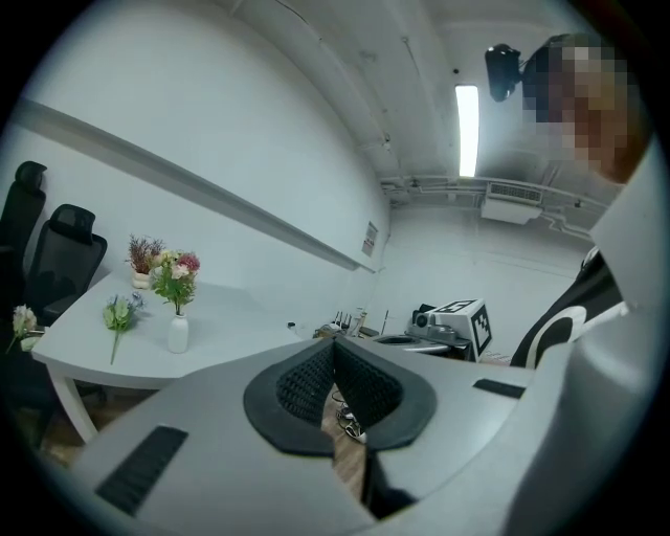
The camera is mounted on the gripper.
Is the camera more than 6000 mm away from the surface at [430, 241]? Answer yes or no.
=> no
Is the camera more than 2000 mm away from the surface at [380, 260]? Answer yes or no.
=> yes
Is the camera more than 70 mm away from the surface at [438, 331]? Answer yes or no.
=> yes
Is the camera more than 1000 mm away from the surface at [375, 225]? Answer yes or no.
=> yes
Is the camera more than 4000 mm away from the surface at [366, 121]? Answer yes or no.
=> no
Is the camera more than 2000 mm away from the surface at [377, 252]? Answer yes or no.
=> yes
